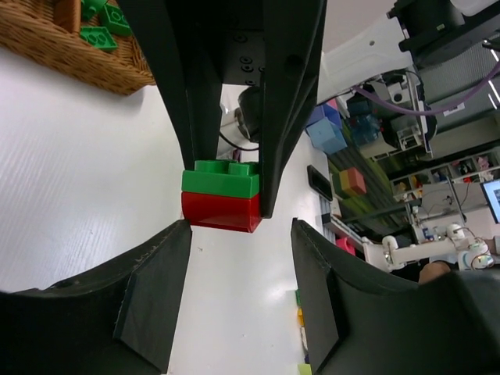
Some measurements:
If the image were rotated by 180 degrees, would the red lego at (212,211) lie to the left or right of the dark green lego at (112,17)?

left

If grasping right here misses the dark green lego at (112,17), should the retry be further to the left or right in the camera view?

left

If a horizontal line sweeps up the photo from its bottom edge, which would it touch first, the green brick at (216,177) or the dark green lego at (112,17)?

the green brick

If a sensor reports each object's distance from the lens in meters, which reading would be lower, the red lego at (212,211) or the dark green lego at (112,17)?

the red lego

